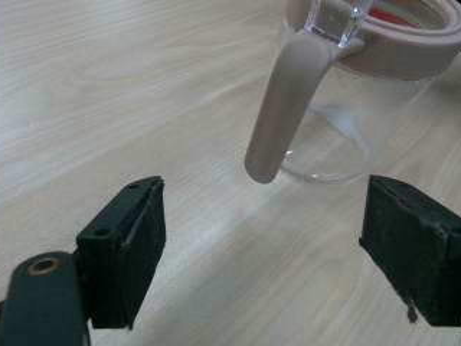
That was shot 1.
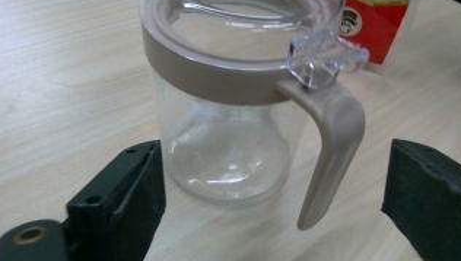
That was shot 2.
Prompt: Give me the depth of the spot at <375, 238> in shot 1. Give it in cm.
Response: 9.1

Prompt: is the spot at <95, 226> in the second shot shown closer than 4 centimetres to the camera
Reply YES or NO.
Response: NO

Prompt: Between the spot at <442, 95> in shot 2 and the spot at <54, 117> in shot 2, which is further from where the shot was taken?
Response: spot at <442, 95> in shot 2

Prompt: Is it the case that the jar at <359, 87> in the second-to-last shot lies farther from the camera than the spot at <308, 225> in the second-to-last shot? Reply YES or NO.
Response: NO

